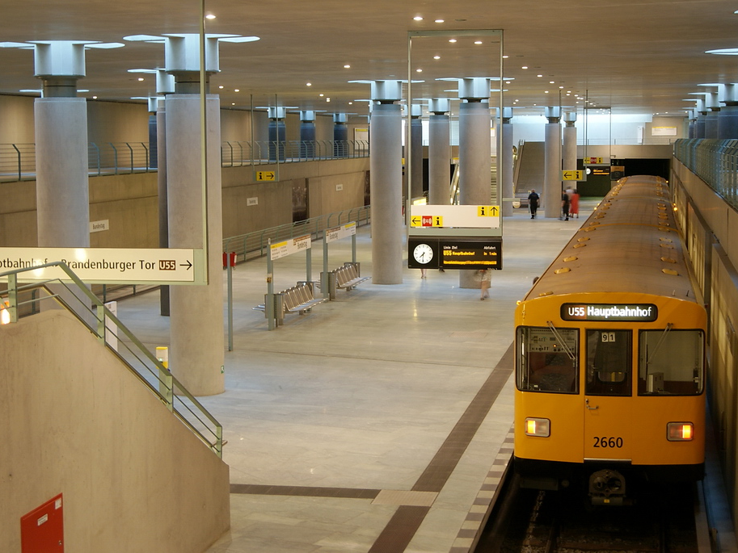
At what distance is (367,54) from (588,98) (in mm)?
24264

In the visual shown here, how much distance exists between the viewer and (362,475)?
39.5 feet

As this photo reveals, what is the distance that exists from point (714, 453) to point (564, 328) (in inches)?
189

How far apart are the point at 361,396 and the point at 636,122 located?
210ft

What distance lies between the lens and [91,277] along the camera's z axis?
9.34 meters

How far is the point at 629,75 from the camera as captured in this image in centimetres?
2515

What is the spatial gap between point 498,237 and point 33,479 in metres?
10.5

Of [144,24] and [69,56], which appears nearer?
[144,24]

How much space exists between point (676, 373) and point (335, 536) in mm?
3699

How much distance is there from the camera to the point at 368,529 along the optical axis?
10.0 metres

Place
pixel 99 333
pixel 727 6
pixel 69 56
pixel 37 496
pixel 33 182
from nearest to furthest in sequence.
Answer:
pixel 37 496
pixel 99 333
pixel 727 6
pixel 69 56
pixel 33 182

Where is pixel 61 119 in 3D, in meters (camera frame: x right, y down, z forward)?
(-4.93, -2.52, 15.84)

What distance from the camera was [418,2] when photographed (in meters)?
11.0

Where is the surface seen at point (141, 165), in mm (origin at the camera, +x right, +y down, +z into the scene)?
(-8862, -4306, 38333)

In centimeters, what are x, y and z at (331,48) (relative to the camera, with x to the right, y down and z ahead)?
(-65, -387, 1675)

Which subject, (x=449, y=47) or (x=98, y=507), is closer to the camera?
(x=98, y=507)

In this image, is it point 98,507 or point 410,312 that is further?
point 410,312

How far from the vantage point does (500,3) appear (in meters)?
11.2

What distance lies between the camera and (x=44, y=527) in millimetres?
6556

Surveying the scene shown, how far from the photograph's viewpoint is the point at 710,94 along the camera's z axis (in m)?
37.2

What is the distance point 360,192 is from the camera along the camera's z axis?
53000mm

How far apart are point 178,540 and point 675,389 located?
192 inches

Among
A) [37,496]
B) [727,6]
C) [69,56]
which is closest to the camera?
[37,496]
